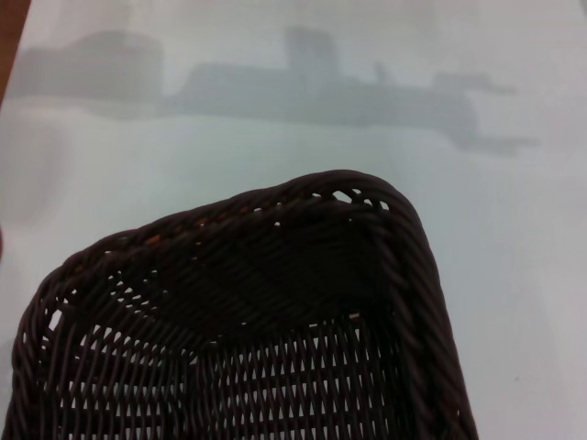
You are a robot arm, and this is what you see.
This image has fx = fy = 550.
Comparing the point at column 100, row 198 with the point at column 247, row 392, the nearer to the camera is the point at column 247, row 392.
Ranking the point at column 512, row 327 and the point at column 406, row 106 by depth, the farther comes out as the point at column 406, row 106.
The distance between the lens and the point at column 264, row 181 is 17.6 inches.
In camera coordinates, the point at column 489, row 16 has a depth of 22.5 inches.
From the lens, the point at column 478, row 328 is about 16.0 inches away.
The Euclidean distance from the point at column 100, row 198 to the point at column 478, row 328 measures 11.7 inches.
